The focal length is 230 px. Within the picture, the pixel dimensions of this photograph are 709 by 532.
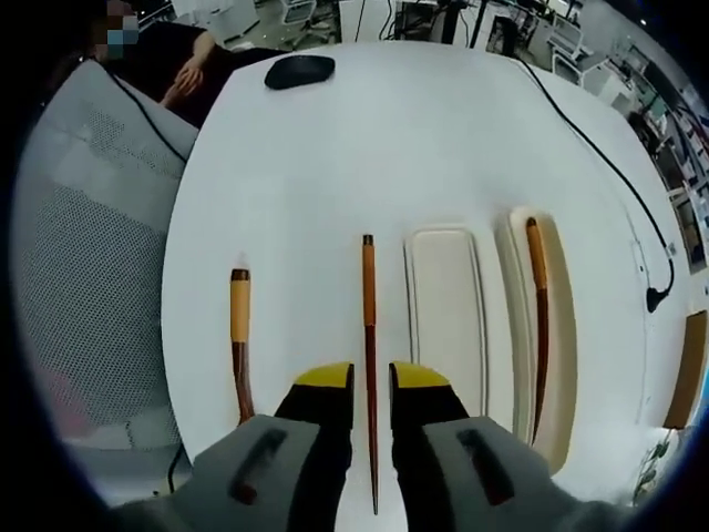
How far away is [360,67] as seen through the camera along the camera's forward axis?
25.4cm

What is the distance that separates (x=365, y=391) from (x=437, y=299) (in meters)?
0.080

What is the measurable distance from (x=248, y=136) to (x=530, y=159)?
1.037 feet

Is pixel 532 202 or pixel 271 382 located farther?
pixel 532 202

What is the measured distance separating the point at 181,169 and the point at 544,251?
41.2 cm

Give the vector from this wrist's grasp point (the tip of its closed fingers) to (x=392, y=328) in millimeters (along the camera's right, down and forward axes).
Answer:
(6, -9, 24)

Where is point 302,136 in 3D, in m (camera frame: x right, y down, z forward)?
(-0.064, -0.123, 0.208)

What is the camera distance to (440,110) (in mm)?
217

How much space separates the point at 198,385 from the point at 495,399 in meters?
0.236

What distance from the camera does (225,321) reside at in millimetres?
155

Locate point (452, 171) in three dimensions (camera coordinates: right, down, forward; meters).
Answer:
(0.077, -0.078, 0.189)

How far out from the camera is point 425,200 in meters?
0.180

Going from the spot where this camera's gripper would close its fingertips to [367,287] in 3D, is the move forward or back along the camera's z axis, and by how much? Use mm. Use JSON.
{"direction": "forward", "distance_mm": 33}

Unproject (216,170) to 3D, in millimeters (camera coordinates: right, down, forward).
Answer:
(-161, -96, 202)

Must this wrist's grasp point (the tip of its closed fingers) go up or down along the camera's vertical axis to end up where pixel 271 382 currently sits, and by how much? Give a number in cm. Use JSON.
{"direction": "down", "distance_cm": 3.3}

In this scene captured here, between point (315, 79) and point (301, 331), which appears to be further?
point (315, 79)

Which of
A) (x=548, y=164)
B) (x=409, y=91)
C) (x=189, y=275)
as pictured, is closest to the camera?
(x=189, y=275)

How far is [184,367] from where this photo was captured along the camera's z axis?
5.59 inches

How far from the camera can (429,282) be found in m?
0.159

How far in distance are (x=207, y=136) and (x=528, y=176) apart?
384 millimetres

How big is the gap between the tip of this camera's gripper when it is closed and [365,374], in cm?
2.9

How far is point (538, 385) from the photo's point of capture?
0.396 ft

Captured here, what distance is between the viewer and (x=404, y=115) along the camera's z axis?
0.214 metres

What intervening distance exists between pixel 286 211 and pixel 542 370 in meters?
0.240

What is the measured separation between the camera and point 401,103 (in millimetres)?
221

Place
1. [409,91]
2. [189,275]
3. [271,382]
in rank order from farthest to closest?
[409,91], [189,275], [271,382]
